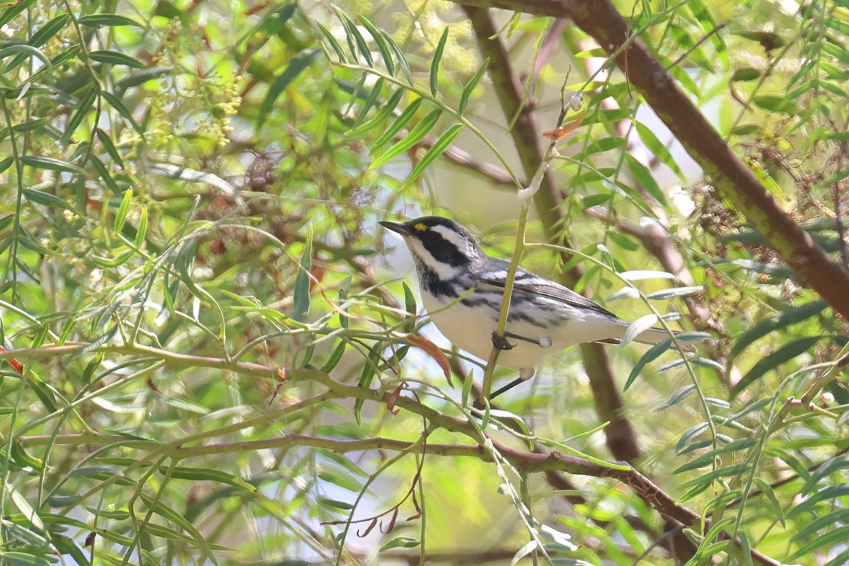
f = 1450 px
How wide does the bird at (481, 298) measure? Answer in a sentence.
The breadth of the bird at (481, 298) is about 42 mm.
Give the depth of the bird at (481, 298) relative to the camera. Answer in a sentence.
Looking through the camera, the bird at (481, 298) is about 609 mm away.
